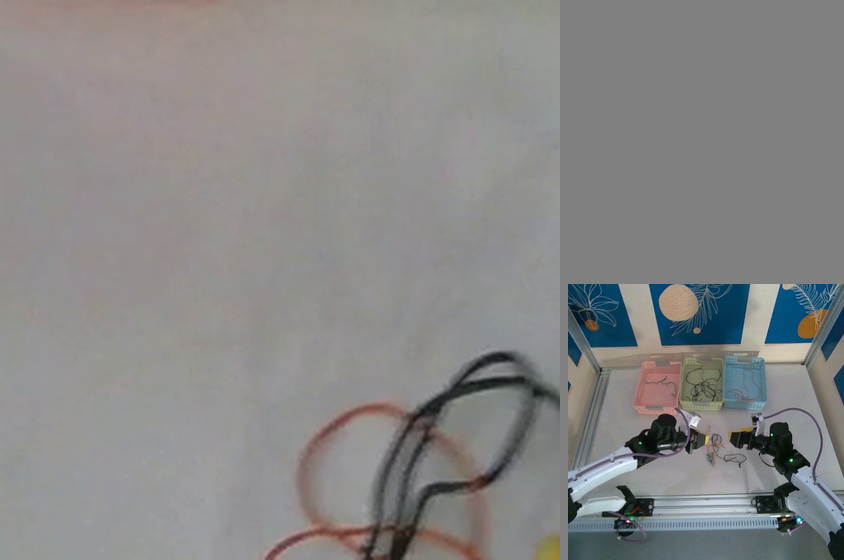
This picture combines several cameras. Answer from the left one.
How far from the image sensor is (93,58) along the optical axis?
45.5 cm

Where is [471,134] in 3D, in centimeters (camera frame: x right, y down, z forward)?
(5.6, -4.5, 33.3)

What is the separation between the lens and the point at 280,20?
0.403 metres

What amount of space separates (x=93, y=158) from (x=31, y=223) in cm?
3.7

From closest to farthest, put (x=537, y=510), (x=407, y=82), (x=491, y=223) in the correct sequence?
(x=537, y=510) → (x=491, y=223) → (x=407, y=82)

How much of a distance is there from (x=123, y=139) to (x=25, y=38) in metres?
0.112

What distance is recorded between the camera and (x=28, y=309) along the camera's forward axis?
1.306 feet

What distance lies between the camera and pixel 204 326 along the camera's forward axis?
1.150 ft

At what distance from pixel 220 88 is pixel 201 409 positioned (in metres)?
0.131

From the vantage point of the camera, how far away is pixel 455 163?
0.331 metres

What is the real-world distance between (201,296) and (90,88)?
5.32 inches

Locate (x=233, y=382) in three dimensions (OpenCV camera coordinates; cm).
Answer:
(-1.5, 3.1, 33.3)

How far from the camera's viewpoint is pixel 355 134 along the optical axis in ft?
1.172

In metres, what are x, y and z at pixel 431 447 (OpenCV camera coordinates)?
(0.038, 0.043, 0.291)

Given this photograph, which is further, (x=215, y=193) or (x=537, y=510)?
(x=215, y=193)

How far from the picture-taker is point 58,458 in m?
0.355

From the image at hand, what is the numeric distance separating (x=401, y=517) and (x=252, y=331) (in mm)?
80

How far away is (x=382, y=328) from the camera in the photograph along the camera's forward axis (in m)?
0.317

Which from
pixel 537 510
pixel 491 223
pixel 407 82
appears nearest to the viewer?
pixel 537 510

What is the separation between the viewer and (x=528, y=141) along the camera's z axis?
322mm

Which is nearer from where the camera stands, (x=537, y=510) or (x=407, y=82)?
(x=537, y=510)

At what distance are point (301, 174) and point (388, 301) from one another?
0.206 ft
